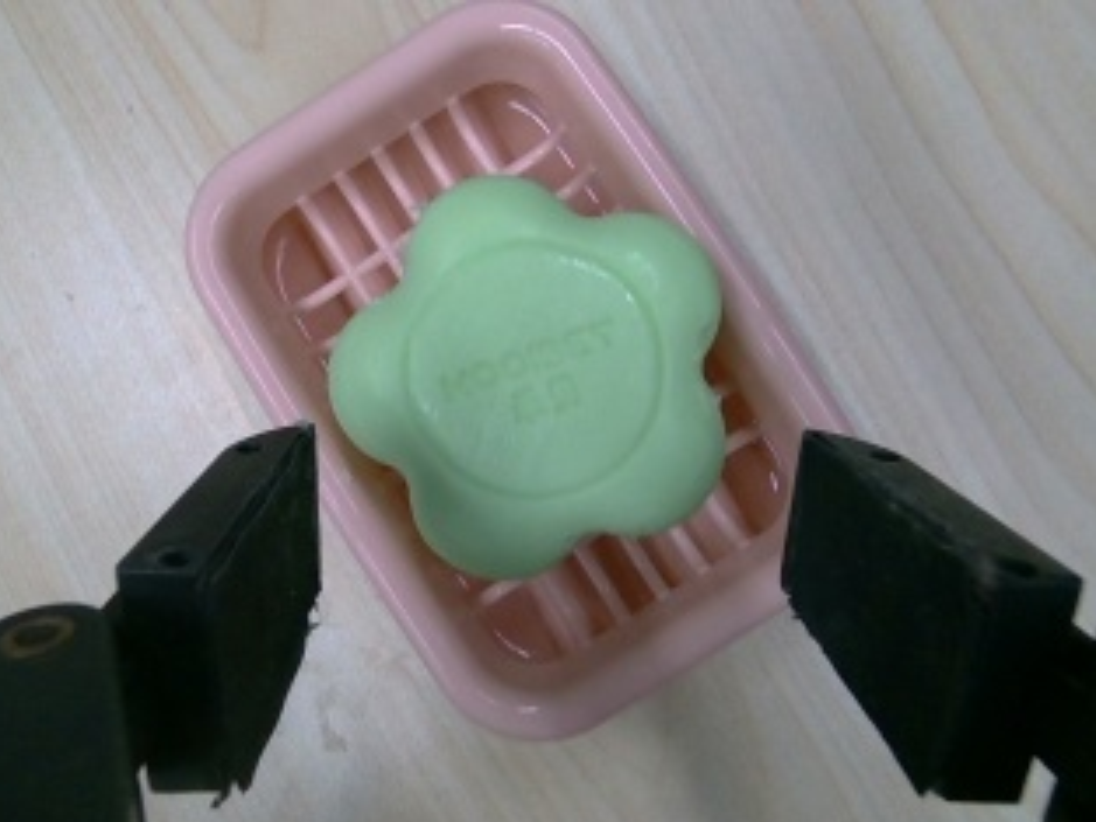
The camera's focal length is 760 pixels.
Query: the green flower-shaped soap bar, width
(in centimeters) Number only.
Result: 6
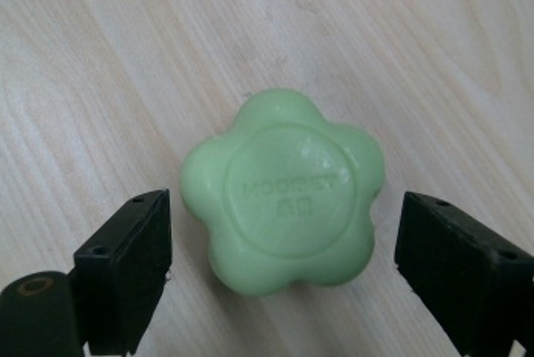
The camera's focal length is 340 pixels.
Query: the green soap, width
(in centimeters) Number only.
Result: 6
